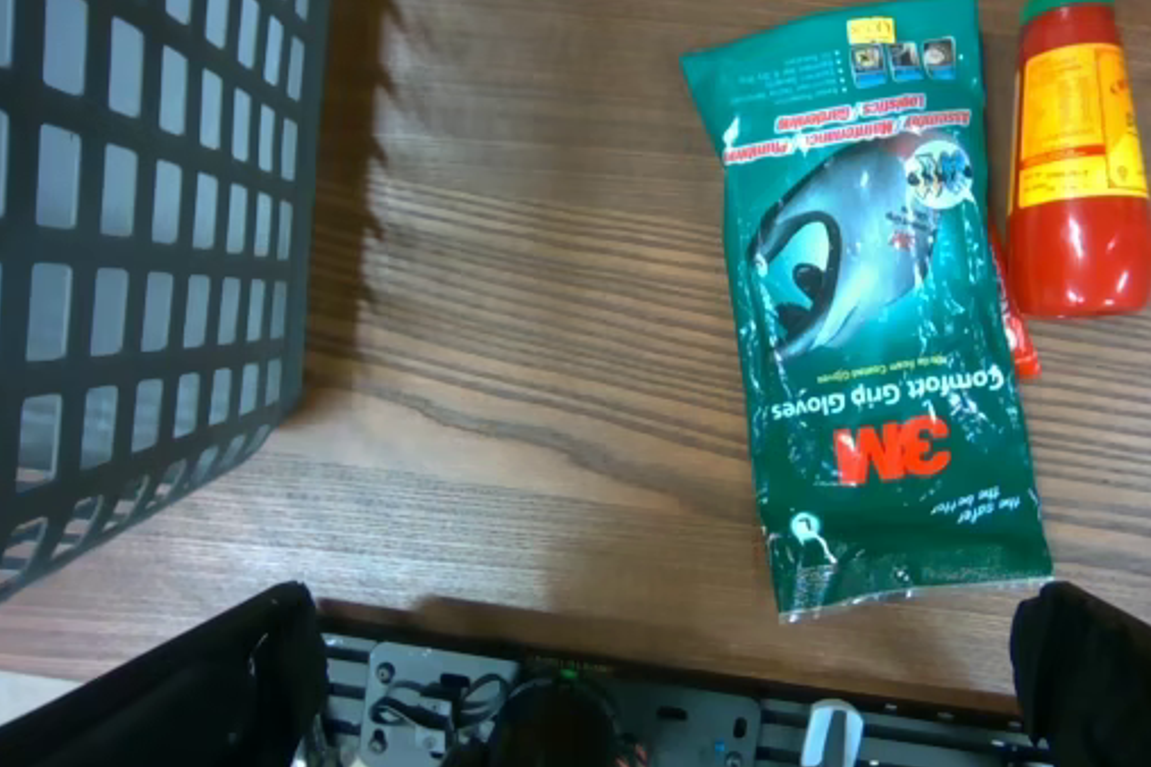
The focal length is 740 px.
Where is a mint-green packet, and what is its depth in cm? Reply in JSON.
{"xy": [838, 98], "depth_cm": 34.0}
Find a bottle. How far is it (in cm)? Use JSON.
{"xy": [1079, 221], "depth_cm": 32.3}
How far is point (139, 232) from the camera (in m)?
0.232
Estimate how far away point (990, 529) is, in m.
0.367
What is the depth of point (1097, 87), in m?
0.324
